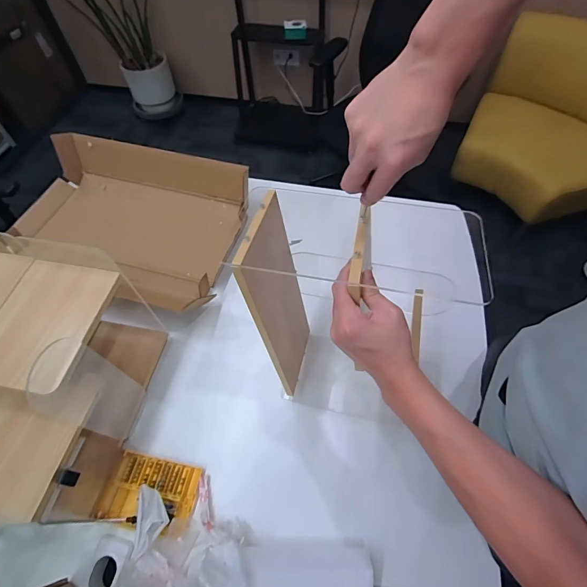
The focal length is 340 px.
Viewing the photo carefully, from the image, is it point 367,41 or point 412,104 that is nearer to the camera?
point 412,104

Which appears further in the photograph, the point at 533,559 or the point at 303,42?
the point at 303,42

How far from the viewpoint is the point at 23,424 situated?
49.1cm

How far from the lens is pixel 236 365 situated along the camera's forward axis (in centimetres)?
72.1

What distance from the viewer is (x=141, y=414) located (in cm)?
64.6

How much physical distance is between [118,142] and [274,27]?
1548 mm

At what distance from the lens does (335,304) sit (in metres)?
0.376

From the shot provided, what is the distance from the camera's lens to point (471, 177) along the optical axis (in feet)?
5.846

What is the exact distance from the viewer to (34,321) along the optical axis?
49.0 cm

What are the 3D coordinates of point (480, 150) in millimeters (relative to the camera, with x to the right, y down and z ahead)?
(949, -722, 1750)

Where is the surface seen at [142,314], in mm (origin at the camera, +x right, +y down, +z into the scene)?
(-353, 50, 785)

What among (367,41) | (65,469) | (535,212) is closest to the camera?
(65,469)

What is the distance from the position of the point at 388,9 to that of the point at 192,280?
144.5 cm

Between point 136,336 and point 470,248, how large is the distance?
777 millimetres

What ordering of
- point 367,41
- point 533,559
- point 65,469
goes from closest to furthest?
point 533,559 → point 65,469 → point 367,41

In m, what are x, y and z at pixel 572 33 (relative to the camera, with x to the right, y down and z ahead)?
(1.265, -1.178, 1.585)

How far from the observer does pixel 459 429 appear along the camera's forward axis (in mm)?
332

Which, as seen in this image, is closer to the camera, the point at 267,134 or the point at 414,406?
the point at 414,406

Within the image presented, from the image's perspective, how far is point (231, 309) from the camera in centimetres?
78.7

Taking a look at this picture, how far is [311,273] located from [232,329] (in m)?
0.230

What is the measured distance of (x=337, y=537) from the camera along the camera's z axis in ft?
1.830

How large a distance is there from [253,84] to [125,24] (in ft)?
2.608

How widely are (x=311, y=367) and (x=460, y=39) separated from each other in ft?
1.956
